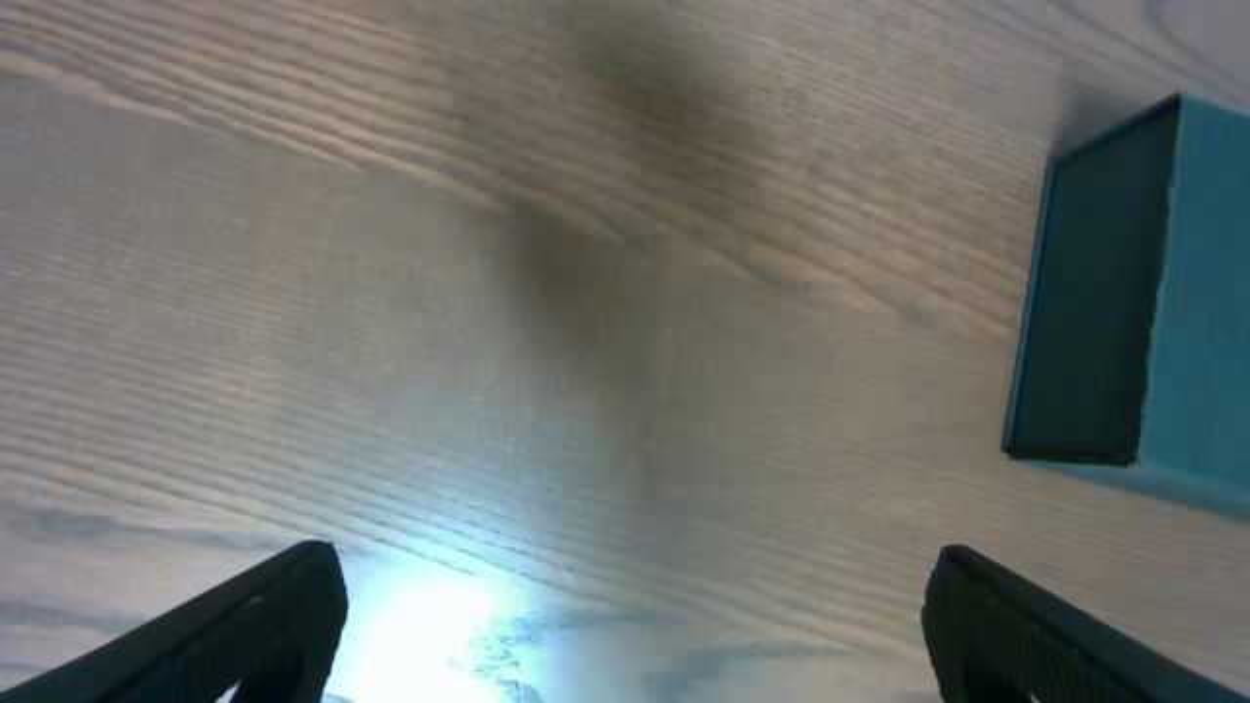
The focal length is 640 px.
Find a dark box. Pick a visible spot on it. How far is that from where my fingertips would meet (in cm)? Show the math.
Where the fingertips would meet: pixel (623, 578), depth: about 9.5 cm
Dark box: pixel (1129, 389), depth: about 29.1 cm
Ahead = object depth - fingertip depth = 29.1 - 9.5 = 19.6 cm
Right of the fingertips: about 23.3 cm
Down from the fingertips: about -1.7 cm
Straight-line distance = sqrt(ahead^2 + right^2 + down^2) = sqrt(19.6^2 + 23.3^2 + (-1.7)^2) = 30.5 cm
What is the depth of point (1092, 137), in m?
0.390
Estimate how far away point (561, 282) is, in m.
0.332
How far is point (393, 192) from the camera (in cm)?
32.4
